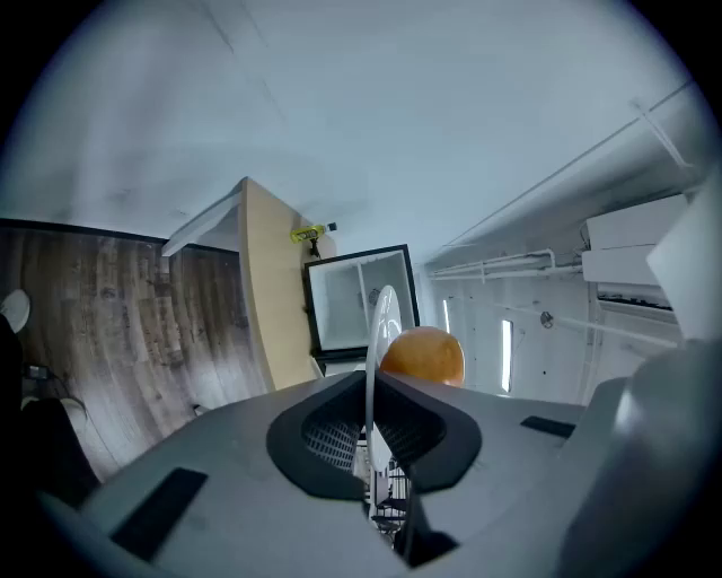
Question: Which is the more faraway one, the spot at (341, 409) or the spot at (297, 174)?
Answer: spot at (297, 174)

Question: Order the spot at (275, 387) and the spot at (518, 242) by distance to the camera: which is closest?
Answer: spot at (275, 387)

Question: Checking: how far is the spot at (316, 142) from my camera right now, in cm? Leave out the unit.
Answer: 37.7

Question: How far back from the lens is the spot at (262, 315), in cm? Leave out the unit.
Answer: 45.3

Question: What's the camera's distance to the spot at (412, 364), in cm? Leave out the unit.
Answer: 10.7

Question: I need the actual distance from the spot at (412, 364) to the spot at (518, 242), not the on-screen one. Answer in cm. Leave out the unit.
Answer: 310.8

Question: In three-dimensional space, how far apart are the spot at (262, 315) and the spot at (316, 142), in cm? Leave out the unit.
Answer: 51.5

